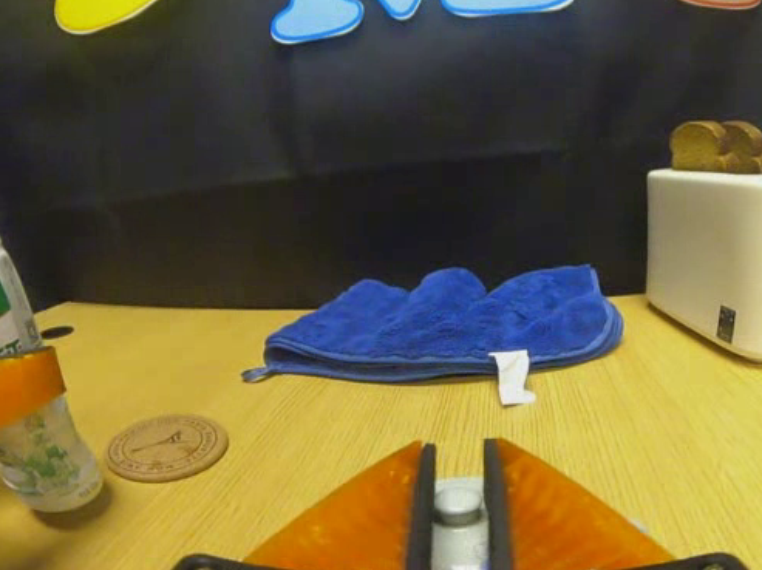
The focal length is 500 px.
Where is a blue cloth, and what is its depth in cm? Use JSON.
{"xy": [390, 334], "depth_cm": 37.7}
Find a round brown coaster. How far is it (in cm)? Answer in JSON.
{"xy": [170, 445], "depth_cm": 24.8}
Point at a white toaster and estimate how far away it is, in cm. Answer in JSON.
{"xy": [747, 229], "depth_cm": 31.6}
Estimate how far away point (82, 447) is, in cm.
17.1
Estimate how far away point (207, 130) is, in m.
0.557
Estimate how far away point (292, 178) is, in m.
0.563
